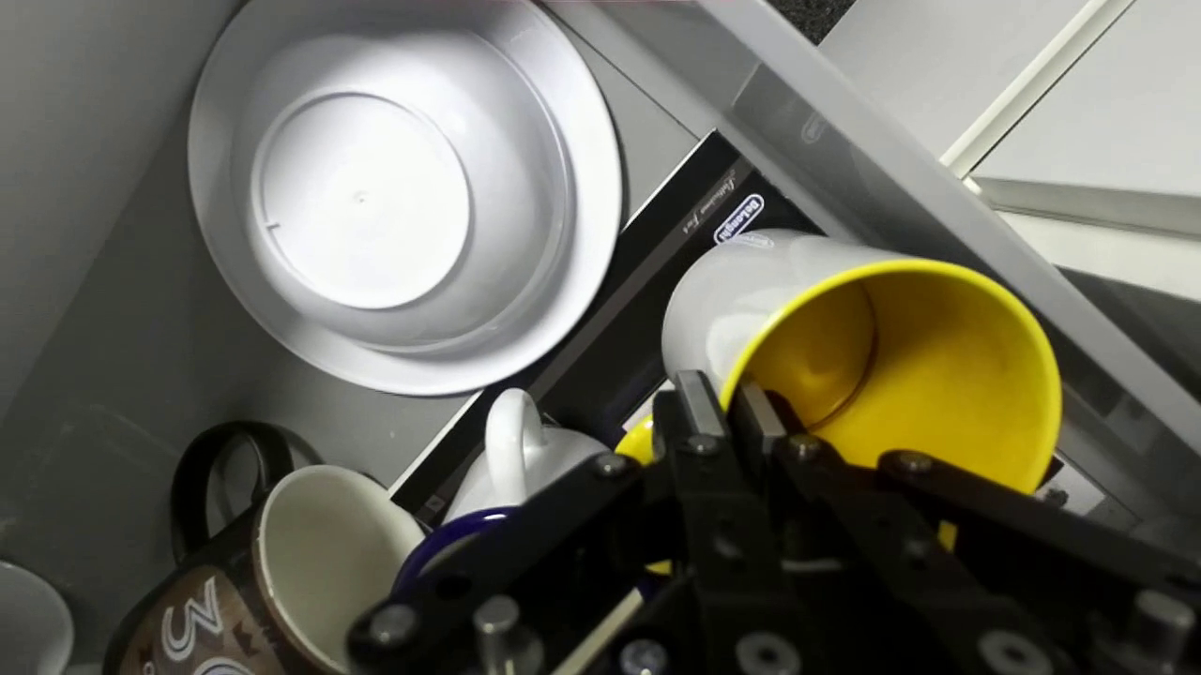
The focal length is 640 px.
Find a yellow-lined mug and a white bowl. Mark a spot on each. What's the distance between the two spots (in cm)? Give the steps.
Yellow-lined mug: pixel (935, 340), depth ≈ 19.3 cm
White bowl: pixel (348, 81), depth ≈ 19.9 cm
Gap in the image plane ≈ 19.6 cm
Depth gap = 19.9 - 19.3 = 0.6 cm
Distance = sqrt(gap in the image plane^2 + depth gap^2) = sqrt(19.6^2 + 0.6^2) = 19.6 cm
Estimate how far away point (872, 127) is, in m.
0.178
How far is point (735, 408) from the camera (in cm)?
15.6
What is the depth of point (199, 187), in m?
0.249
